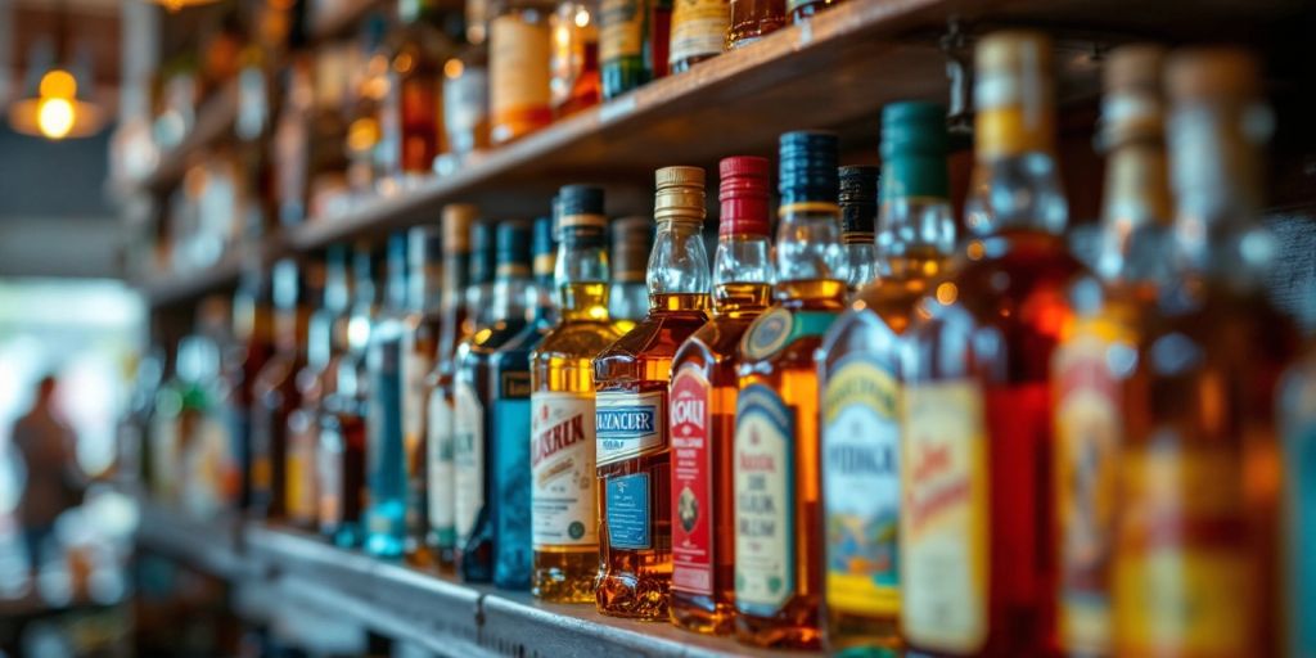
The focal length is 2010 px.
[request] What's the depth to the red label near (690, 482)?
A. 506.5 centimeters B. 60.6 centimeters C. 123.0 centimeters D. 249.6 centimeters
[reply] C
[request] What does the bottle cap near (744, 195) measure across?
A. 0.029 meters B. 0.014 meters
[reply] A
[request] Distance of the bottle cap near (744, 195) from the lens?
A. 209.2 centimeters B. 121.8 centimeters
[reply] B
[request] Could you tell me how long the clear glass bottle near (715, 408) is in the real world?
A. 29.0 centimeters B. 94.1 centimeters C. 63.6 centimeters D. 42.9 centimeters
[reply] A
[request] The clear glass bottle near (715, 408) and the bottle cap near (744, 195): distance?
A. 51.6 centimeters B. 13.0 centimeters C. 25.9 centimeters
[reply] B
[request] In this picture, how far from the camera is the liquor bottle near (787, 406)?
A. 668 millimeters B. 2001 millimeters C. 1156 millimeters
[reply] C
